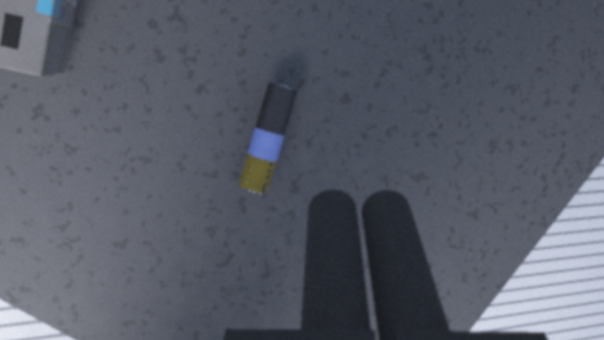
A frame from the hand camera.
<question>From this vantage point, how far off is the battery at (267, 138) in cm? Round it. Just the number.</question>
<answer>30</answer>
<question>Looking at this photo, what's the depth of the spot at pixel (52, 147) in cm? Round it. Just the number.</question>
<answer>29</answer>
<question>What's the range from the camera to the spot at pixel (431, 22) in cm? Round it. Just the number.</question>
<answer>33</answer>
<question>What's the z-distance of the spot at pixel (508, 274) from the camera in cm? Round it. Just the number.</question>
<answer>39</answer>
